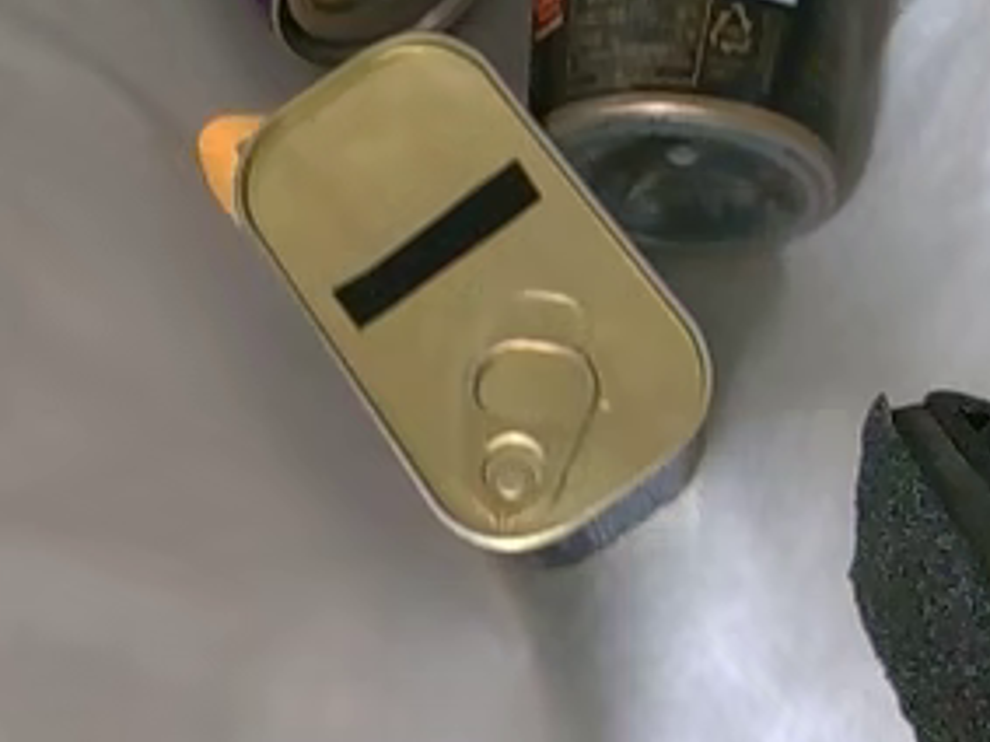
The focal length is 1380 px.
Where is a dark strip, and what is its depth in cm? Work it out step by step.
Location: (501, 197)
Endpoints: (348, 309), (530, 178)
Size in pixels = sqrt((530 - 348)**2 + (309 - 178)**2) = 224 px
Physical size ~ 4.2 cm
Depth = focal length * physical size / size in pixels = 1380 * 4.2 / 224 = 25.9 cm
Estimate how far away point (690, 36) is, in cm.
24.5
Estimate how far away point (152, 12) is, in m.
0.29
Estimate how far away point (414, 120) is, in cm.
26.5
